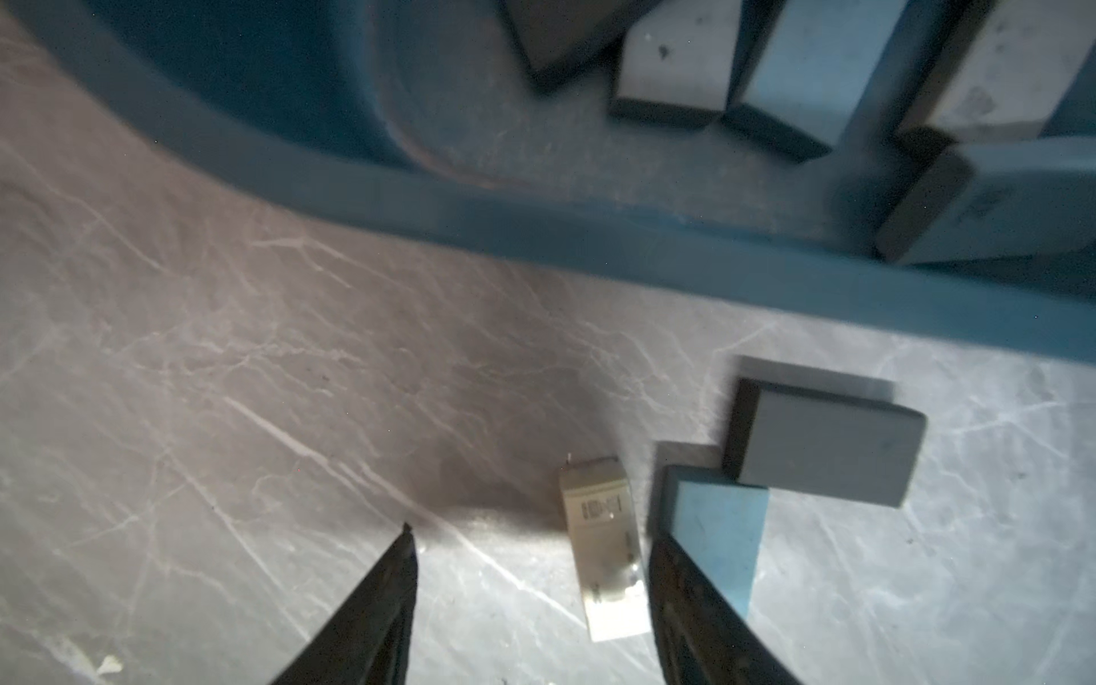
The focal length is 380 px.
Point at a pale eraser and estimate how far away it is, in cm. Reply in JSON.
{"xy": [605, 546], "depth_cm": 10.0}
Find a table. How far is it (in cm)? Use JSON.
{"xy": [237, 355], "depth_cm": 10.5}
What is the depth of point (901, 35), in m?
0.091
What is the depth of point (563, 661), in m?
0.118
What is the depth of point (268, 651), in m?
0.117
